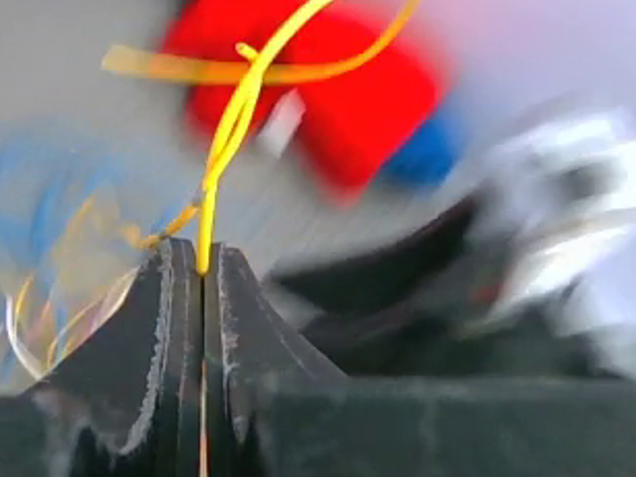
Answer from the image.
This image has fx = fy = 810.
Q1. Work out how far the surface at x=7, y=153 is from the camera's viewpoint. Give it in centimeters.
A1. 55.9

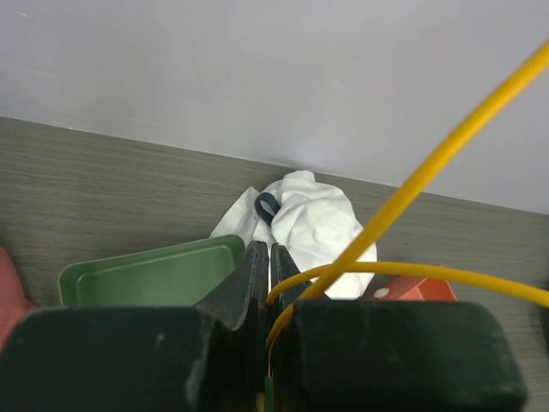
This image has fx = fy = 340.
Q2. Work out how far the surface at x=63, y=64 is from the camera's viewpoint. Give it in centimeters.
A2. 29.7

